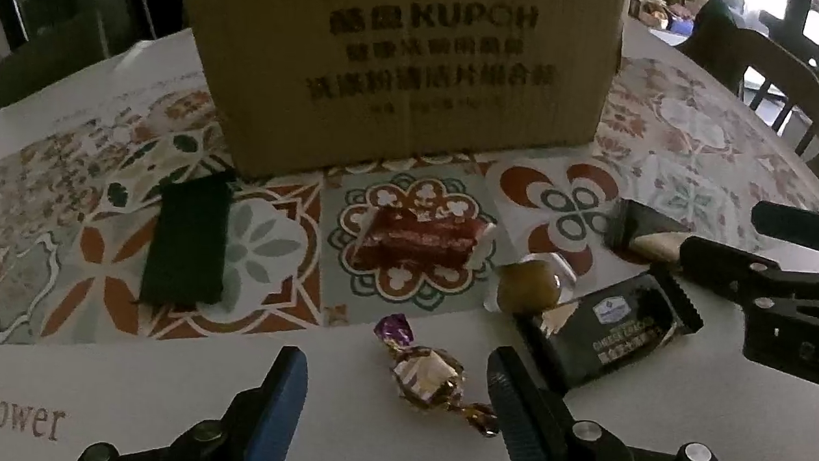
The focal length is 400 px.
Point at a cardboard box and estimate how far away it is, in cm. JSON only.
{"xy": [414, 23], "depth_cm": 16.5}
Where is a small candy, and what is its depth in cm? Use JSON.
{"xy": [428, 375], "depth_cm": 12.9}
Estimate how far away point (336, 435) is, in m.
0.13
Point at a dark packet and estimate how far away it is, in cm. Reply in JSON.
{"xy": [616, 326], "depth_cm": 14.1}
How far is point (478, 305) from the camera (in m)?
0.17
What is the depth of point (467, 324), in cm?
15.9
